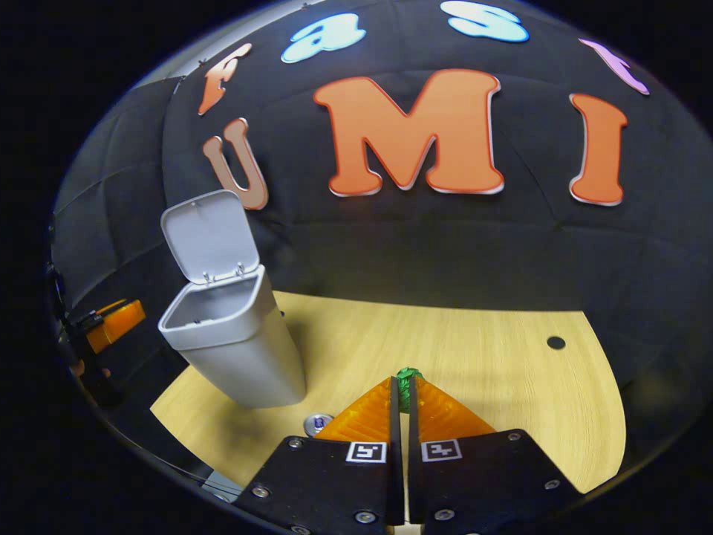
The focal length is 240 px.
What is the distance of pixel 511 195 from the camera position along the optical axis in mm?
392

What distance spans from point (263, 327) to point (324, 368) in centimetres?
28.0

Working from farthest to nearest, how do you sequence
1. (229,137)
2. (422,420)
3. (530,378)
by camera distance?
1. (229,137)
2. (530,378)
3. (422,420)

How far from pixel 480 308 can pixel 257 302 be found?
2.003ft

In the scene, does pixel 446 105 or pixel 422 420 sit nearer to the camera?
pixel 422 420

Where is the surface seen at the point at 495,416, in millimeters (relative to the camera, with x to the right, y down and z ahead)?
(278, 363, 349)

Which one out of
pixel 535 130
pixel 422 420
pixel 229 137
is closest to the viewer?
pixel 422 420

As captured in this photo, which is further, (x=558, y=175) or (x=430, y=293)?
(x=430, y=293)

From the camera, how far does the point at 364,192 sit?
0.499 metres

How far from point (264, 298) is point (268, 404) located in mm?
309

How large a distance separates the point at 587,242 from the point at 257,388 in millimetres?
843

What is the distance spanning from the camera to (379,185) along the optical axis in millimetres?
476

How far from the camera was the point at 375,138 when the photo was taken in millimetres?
404

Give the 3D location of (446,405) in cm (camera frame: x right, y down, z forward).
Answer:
(4.2, 7.9, 9.5)

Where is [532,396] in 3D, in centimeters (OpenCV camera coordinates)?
(38.8, 34.0, 35.8)

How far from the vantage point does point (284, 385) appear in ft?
1.437

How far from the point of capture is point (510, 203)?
1.326ft

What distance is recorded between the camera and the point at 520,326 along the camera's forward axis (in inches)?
22.47

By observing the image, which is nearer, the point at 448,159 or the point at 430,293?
the point at 448,159

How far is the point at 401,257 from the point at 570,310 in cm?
57.7

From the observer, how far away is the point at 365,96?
0.349m

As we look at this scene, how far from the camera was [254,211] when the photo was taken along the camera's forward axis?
677mm

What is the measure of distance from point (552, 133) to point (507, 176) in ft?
0.501
